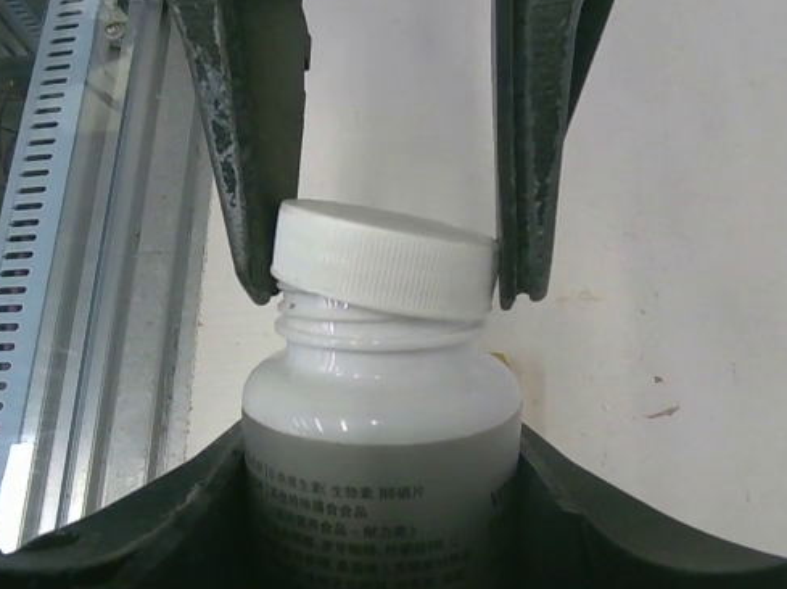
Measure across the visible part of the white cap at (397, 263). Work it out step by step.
True size: about 3.6 cm
Endpoints: (275, 240), (495, 282)
Size in pixels = sqrt((495 - 275)^2 + (282 - 240)^2) = 224 px
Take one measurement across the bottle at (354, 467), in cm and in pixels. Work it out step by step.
True size: about 4.5 cm
Endpoints: (248, 467), (514, 467)
Size in pixels = 514 - 248 = 266 px
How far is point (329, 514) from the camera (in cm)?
9.6
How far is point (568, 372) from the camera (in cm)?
30.5
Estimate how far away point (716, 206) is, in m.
0.326
